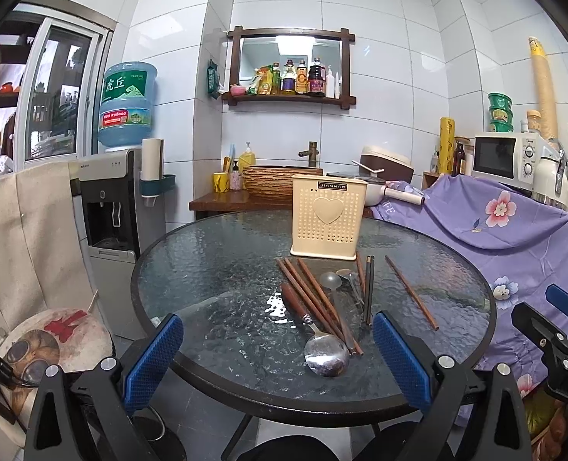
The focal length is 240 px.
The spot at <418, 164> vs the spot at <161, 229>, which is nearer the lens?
The closer one is the spot at <161, 229>.

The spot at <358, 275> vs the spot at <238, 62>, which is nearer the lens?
The closer one is the spot at <358, 275>.

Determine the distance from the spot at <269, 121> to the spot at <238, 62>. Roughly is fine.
I'd say 17 inches.

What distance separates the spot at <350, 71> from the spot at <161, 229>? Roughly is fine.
Roughly 55 inches.

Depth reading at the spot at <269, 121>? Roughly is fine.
Roughly 50 inches.

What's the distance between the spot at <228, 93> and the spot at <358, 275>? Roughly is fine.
Looks like 49 inches.

